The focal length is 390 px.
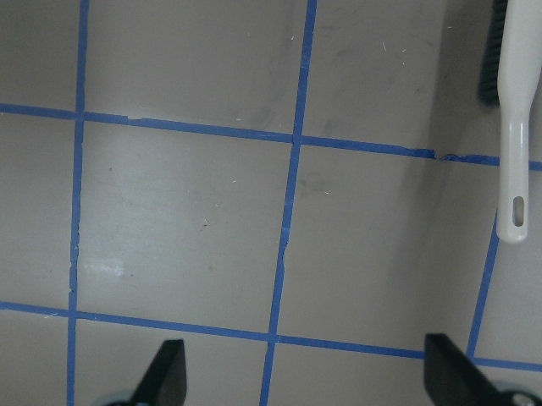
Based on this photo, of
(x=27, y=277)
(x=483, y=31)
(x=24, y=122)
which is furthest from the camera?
(x=27, y=277)

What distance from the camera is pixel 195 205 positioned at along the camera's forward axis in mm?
452

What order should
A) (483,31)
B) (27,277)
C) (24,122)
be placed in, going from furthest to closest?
(27,277)
(24,122)
(483,31)

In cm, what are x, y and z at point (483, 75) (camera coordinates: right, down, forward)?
(22.6, -13.8, 41.8)

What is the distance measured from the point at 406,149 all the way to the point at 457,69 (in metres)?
0.098

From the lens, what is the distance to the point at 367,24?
16.30 inches

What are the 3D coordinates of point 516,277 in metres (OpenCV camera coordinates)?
(0.283, 0.084, 0.454)

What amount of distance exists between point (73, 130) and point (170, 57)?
138mm

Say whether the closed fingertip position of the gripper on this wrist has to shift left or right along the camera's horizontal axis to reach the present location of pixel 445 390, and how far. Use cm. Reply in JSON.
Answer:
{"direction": "right", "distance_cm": 4.4}

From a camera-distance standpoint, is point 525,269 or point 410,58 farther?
point 525,269

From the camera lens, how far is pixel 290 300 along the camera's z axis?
46.7 cm

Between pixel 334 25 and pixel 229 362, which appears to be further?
pixel 229 362

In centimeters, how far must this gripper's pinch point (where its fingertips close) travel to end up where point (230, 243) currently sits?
30.4

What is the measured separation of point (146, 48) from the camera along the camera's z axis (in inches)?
16.73

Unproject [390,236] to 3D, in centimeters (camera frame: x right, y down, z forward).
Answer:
(13.6, 3.7, 45.1)

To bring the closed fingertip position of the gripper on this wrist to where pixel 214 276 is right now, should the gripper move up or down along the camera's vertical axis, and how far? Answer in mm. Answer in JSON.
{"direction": "down", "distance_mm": 27}

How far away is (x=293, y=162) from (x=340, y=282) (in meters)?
0.151

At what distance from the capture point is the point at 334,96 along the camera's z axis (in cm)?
42.7

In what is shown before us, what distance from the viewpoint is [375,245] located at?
0.453 meters

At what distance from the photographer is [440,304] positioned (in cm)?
46.2

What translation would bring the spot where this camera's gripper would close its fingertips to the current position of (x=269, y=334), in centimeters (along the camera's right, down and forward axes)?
(-1.5, 10.0, 31.5)

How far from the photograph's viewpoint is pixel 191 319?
18.71 inches

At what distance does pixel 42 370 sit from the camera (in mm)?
494

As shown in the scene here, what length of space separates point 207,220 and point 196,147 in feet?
0.275

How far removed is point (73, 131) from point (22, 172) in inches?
3.13

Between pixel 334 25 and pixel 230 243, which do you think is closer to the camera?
pixel 334 25

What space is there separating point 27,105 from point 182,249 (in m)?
0.237
